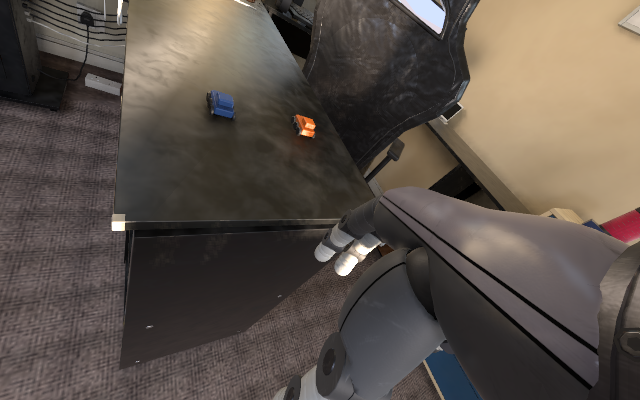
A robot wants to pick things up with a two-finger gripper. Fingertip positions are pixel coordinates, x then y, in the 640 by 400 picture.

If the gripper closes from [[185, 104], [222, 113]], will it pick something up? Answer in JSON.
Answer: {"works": false, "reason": "finger_hits_object"}

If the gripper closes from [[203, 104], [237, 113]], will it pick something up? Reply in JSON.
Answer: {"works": true}

